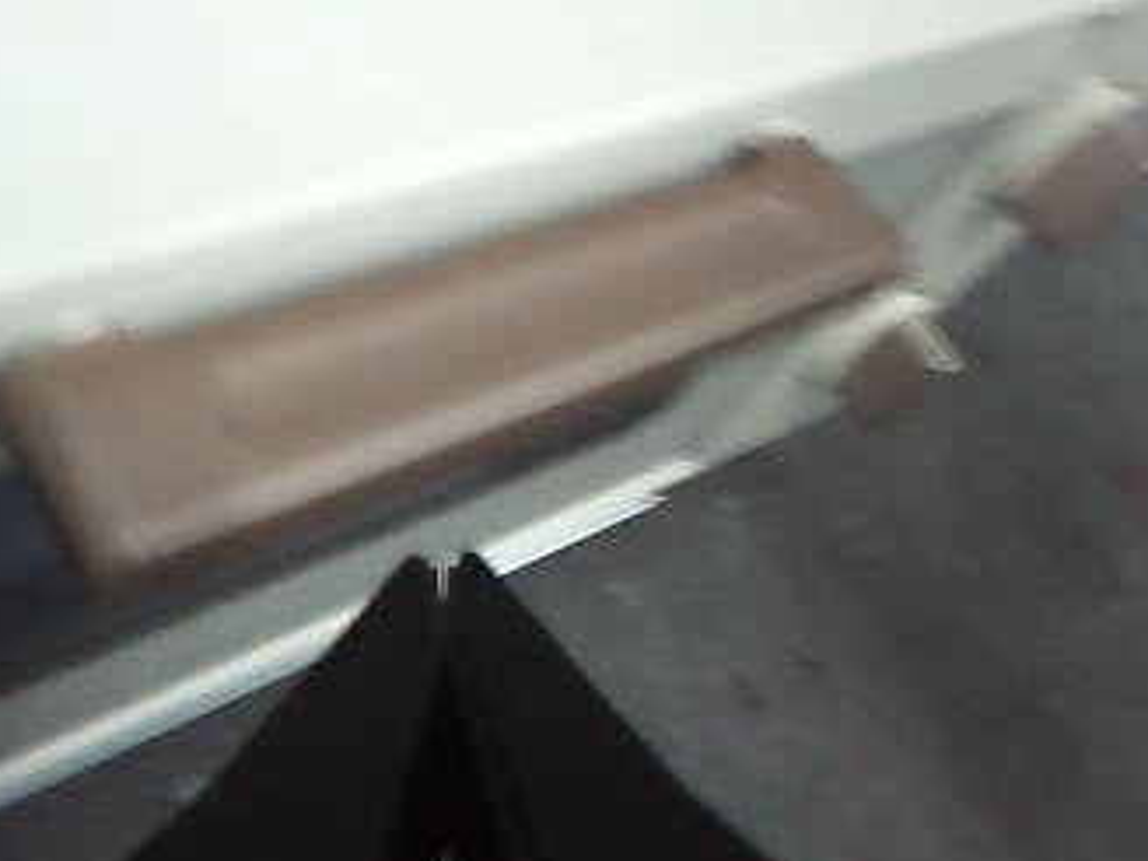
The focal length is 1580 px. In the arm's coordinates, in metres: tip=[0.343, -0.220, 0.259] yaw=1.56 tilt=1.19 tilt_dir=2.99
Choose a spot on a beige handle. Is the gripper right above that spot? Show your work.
Beige handle: at (176, 442)
Spot straight below the gripper: (356, 764)
Offset right in the image ≈ -0.019 m
Offset up in the image ≈ 0.038 m
Image right, in the arm's axes = (cos(yaw), sin(yaw)) = (cos(1.56), sin(1.56)) = (0.011, 1.000)
Image up, in the arm's axes = (-sin(yaw), cos(yaw)) = (-1.000, 0.011)
Move = offset right * image right + offset up * image up = -0.019 * (0.011, 1.000) + 0.038 * (-1.000, 0.011) = (-0.038, -0.019) m
Target = tip + move = (0.343, -0.220) + (-0.038, -0.019) = (0.305, -0.239) m
Distance to move = sqrt((-0.038)^2 + (-0.019)^2) = 0.042 m
Lined up (within 0.02 m)? 0.042 >= 0.02, so no
